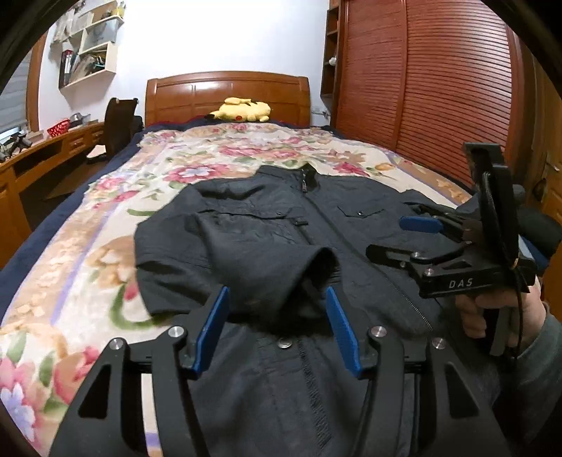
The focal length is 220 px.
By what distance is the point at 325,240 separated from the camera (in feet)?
1.138

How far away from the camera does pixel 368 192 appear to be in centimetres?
51.9

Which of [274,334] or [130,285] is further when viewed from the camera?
[130,285]

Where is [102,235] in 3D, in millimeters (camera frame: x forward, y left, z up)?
(318, 348, -4)

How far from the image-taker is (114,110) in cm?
73.9

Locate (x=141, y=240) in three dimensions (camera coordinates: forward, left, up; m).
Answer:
(0.280, 0.211, -0.011)

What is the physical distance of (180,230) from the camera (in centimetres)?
29.8

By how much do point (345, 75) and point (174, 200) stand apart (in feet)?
5.525

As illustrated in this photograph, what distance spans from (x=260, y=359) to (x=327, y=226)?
0.887 feet

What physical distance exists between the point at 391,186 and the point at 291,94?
4.996 feet

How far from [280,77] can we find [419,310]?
203.4 cm

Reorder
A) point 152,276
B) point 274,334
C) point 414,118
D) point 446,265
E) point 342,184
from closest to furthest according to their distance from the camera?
point 446,265, point 274,334, point 152,276, point 342,184, point 414,118

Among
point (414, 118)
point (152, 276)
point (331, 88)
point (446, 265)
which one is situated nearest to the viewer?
point (446, 265)

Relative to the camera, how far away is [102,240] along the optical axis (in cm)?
30.5

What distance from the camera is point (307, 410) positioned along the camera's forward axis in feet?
0.392

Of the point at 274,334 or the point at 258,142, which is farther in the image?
the point at 258,142

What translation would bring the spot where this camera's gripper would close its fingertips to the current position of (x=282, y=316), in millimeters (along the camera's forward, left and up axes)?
(53, -3, -39)

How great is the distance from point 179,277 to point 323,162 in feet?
2.327

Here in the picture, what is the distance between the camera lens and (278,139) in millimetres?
1257

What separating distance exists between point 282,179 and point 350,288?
35.9cm

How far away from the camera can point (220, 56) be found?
1.345 metres

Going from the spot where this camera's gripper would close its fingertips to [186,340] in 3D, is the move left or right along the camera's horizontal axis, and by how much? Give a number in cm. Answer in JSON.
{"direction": "left", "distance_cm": 3.5}

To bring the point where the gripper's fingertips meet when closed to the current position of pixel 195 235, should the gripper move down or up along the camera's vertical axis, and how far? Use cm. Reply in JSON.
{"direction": "up", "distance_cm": 3.2}

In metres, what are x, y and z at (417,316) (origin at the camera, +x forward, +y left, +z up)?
(0.195, -0.156, -0.093)

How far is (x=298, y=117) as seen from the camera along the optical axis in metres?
1.759

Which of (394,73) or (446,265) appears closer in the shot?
(446,265)

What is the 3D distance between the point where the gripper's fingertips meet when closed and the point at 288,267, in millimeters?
47
